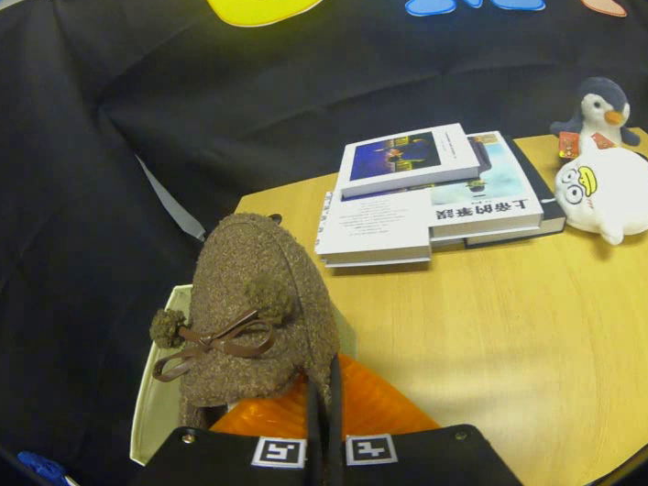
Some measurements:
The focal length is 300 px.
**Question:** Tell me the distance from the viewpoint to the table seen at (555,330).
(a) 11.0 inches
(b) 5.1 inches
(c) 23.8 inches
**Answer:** (a)

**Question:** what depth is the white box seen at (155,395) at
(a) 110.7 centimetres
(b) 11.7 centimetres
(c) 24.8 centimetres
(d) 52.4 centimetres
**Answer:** (c)

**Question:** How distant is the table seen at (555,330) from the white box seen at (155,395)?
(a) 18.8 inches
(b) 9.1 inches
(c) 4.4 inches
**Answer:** (a)

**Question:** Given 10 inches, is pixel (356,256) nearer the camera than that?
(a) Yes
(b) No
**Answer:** (b)

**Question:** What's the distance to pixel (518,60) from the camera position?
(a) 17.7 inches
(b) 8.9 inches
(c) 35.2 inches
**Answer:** (a)

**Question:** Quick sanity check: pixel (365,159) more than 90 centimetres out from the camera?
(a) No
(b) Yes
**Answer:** (a)

